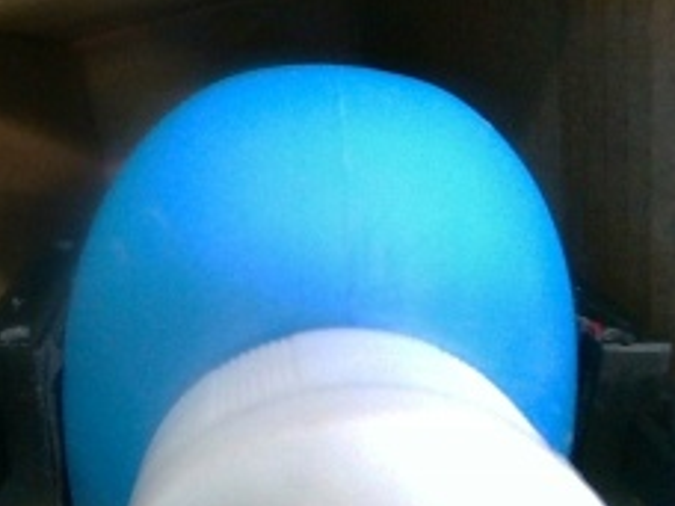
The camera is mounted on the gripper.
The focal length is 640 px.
nearer item, the spot at (330,261) vs the spot at (31,108): The spot at (330,261)
nearer item, the spot at (350,28) vs the spot at (25,474): The spot at (25,474)
nearer item, the spot at (273,303) vs the spot at (510,39): The spot at (273,303)
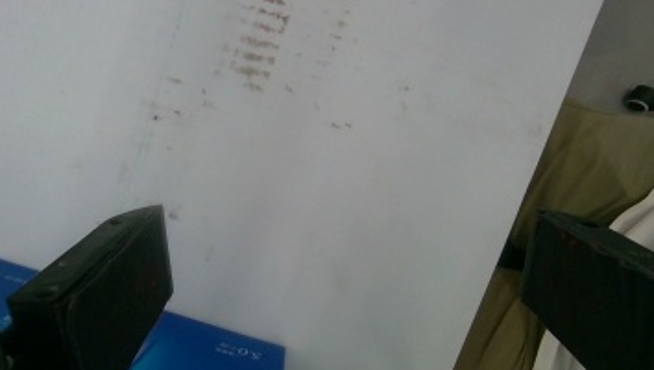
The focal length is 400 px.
nearer item, the spot at (562,246) vs the spot at (187,306): The spot at (562,246)
nearer item, the spot at (536,21) vs the spot at (603,241): The spot at (603,241)
